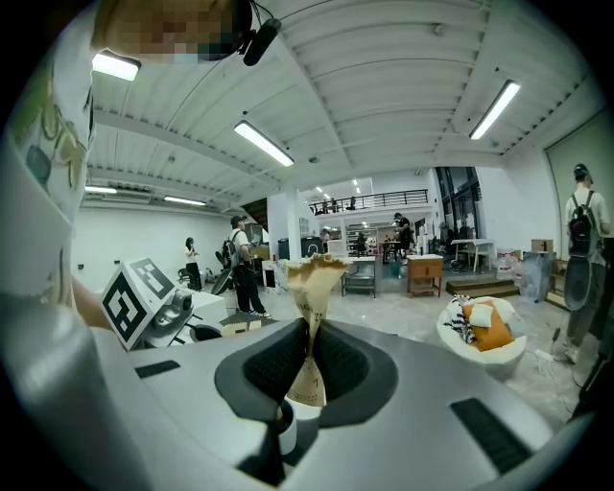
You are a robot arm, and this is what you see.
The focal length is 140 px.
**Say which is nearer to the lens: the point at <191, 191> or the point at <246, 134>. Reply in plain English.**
The nearer one is the point at <246, 134>.

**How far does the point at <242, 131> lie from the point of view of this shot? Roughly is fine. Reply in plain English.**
Roughly 5 feet from the viewpoint.

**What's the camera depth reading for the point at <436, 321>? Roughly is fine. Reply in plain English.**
Estimated at 5 feet.

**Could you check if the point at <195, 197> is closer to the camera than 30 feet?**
Yes.

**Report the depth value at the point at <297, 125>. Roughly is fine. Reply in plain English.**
Looks like 6 feet.

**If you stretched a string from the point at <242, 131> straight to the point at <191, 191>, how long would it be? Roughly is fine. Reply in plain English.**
I get 9 feet.

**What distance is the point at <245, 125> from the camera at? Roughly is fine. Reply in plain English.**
Roughly 5 feet.

